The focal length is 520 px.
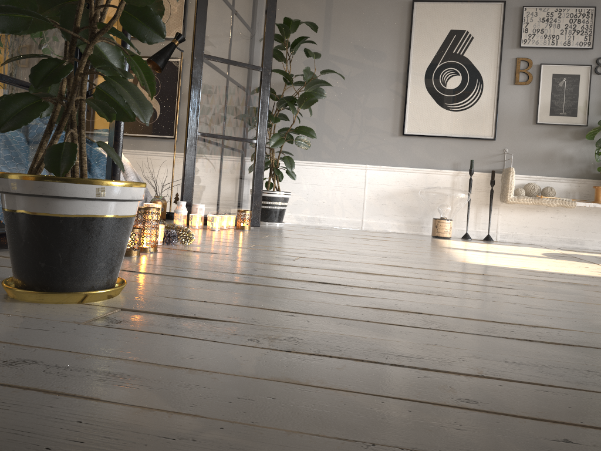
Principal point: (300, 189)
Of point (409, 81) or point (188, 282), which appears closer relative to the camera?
point (188, 282)

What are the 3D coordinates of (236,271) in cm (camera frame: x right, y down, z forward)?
(-23, 29, 187)

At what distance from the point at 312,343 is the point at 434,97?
13.1 feet

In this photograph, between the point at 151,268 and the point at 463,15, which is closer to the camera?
the point at 151,268

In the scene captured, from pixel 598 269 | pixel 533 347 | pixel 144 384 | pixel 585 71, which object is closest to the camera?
pixel 144 384

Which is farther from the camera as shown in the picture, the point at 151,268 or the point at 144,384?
the point at 151,268

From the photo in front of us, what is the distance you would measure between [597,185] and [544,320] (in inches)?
141

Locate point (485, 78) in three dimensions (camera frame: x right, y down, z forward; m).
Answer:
(1.64, -0.99, 4.61)

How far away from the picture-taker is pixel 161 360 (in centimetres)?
87

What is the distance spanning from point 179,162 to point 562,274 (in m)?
3.66

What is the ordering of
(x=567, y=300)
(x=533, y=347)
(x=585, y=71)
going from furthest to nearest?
1. (x=585, y=71)
2. (x=567, y=300)
3. (x=533, y=347)

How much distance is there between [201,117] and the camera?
3702 millimetres

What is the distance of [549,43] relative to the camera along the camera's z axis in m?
4.52

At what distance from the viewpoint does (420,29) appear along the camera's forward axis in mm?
4717

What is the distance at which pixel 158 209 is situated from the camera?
7.22 ft

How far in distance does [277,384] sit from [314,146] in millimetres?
4156

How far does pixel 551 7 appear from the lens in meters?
4.52

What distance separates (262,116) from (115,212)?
278cm

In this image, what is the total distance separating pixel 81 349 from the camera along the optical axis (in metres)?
0.90

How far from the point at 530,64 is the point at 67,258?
4393 mm

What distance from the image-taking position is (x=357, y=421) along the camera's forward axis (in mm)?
696

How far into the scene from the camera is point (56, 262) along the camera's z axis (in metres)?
1.20

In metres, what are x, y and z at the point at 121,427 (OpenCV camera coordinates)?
(-0.22, 0.29, 0.63)
